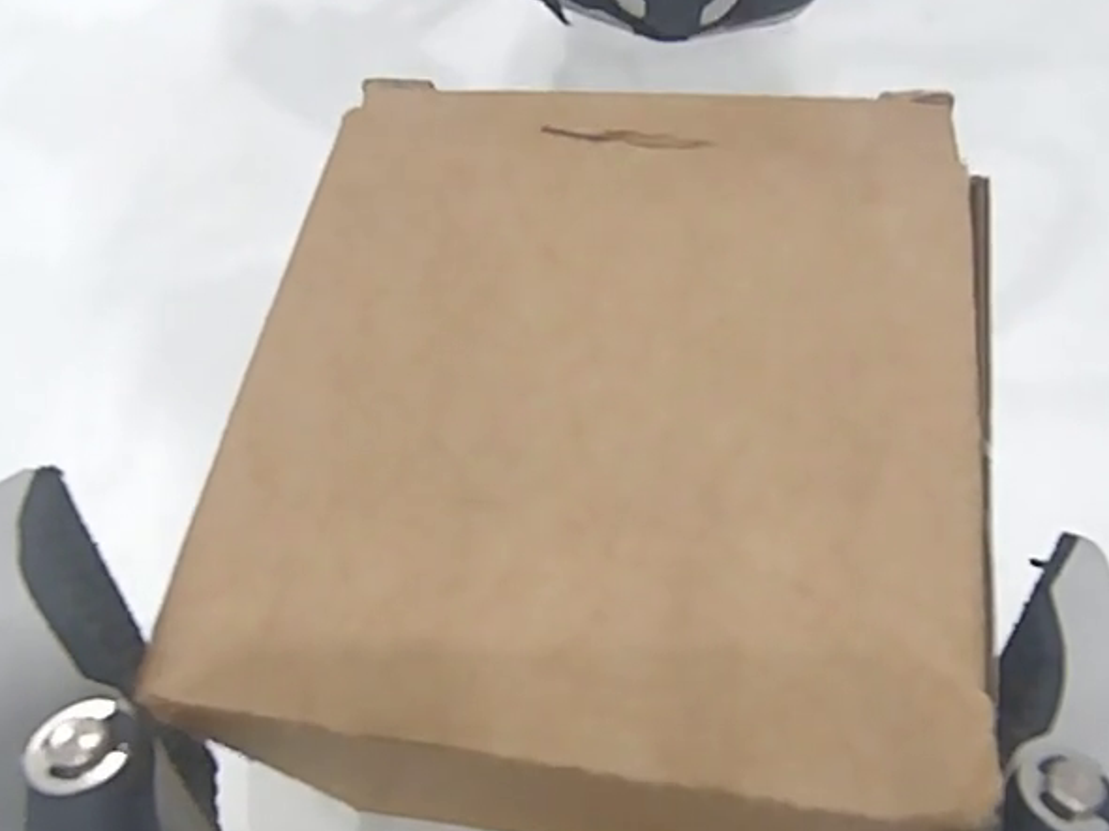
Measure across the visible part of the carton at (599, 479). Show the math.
Real size ≈ 8.3 cm
Edges: (211, 471), (986, 488)
Apparent size = √((986 - 211)² + (488 - 471)²) = 775 px
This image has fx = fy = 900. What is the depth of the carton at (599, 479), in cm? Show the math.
Distance from the camera = focal length × real size / apparent size = 900 × 8.3 / 775 = 9.6 cm
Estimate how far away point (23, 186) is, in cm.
22.4
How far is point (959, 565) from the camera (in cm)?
8.8
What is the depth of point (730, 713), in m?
0.082
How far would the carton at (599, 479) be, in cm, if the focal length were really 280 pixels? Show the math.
Distance from the camera = focal length × real size / apparent size = 280 × 8.3 / 775 = 3.0 cm
